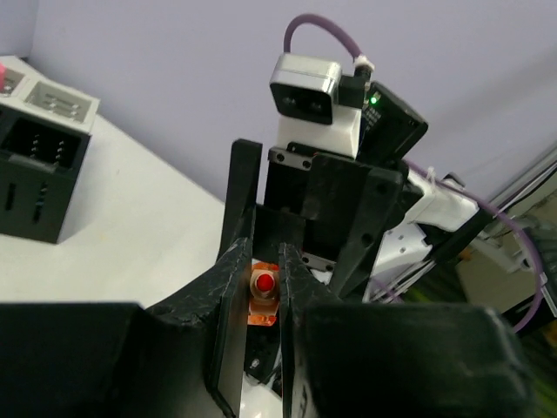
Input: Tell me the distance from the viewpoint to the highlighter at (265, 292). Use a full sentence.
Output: From the lens, the highlighter at (265, 292) is about 5.4 inches away.
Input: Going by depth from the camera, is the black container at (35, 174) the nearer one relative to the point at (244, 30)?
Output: yes
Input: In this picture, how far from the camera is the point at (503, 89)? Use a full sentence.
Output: The depth of the point at (503, 89) is 22.9 inches.
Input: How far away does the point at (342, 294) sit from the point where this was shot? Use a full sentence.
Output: From the lens, the point at (342, 294) is about 8.8 inches away.
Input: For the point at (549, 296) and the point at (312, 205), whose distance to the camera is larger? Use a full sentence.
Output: Looking at the point at (549, 296) and the point at (312, 205), the one further back is the point at (549, 296).
